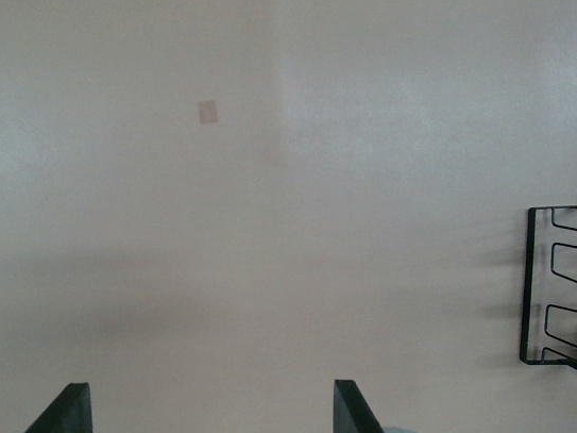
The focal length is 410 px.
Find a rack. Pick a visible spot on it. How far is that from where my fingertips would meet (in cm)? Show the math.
Where the fingertips would meet: at (214, 389), depth ≈ 16.4 cm
Rack: at (547, 288), depth ≈ 58.1 cm
Ahead = object depth - fingertip depth = 58.1 - 16.4 = 41.7 cm
Right of the fingertips ≈ 44.8 cm
Down from the fingertips ≈ 1.7 cm
Total distance = sqrt(ahead^2 + right^2 + down^2) = sqrt(41.7^2 + 44.8^2 + 1.7^2) = 61.2 cm
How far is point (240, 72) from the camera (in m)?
0.548
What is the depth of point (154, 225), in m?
0.574
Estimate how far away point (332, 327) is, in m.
0.590
